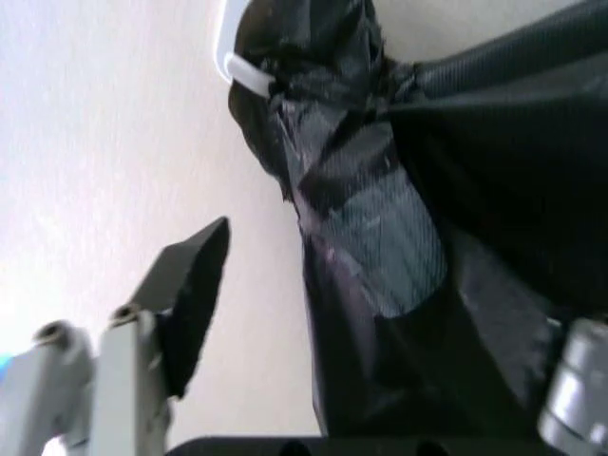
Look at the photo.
is pixel x=231, y=328 further away than 40 cm from cam
No.
Who's farther from the camera here, pixel x=68, y=289 or pixel x=30, y=109?
Pixel x=68, y=289.
How far is pixel x=124, y=171 from me, looking through this camera?
24.6 cm.
Quick one: depth of pixel x=165, y=180?
23.2 cm.
